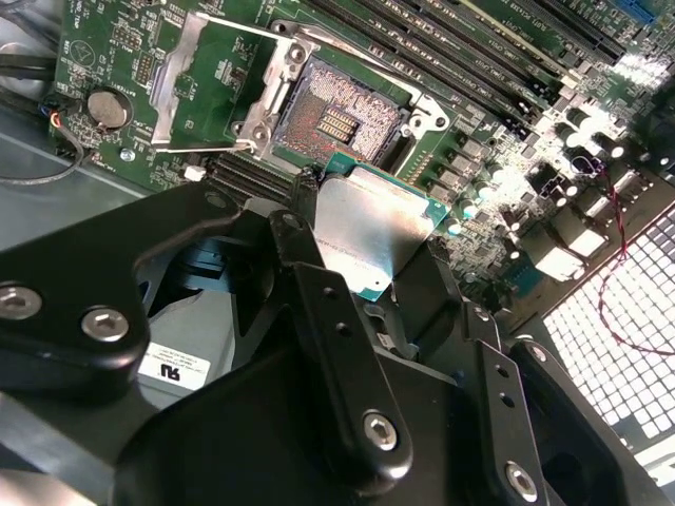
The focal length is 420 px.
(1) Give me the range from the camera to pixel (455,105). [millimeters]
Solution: Pixel (455,105) sits about 218 mm away.
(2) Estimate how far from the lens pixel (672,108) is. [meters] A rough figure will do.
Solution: Approximately 0.21 m.
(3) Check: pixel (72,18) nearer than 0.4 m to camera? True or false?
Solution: True.
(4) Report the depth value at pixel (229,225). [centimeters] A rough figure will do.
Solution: Depth: 10 cm.
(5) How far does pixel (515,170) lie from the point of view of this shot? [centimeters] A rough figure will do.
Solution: I'd say 24 cm.
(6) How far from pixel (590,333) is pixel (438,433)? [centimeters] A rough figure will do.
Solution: Around 19 cm, point to point.
